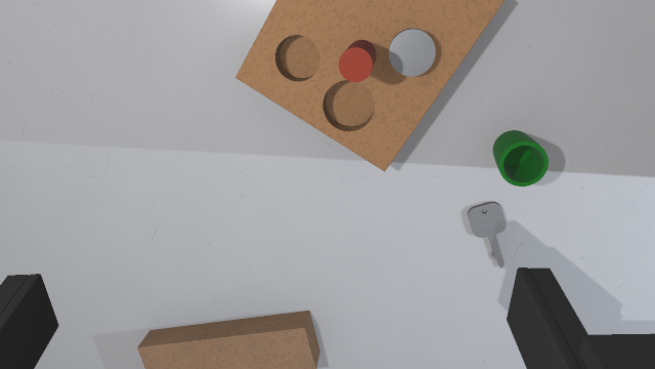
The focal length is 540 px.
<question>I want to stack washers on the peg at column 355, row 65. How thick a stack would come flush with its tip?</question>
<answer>0.05 m</answer>
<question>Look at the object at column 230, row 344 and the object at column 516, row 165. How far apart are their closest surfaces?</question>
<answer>0.20 m</answer>
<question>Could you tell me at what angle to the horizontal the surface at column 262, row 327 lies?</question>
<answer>89°</answer>
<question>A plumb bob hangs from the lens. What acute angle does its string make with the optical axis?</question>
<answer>21°</answer>
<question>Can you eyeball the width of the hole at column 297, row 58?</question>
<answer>0.03 m</answer>
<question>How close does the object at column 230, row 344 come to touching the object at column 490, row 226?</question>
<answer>0.16 m</answer>
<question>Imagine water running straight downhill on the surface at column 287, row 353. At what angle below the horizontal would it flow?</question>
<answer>0°</answer>
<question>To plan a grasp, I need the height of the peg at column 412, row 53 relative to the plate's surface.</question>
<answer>0.01 m</answer>
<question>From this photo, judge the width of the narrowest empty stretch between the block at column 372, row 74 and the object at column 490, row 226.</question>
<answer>0.08 m</answer>
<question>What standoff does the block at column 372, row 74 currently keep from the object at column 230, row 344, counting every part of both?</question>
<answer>0.15 m</answer>
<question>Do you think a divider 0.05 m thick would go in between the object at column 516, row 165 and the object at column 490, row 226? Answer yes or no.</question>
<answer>No</answer>
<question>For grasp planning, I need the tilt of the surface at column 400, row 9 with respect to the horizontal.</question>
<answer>0°</answer>
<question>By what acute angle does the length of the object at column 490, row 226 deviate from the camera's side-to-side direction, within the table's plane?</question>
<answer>70°</answer>
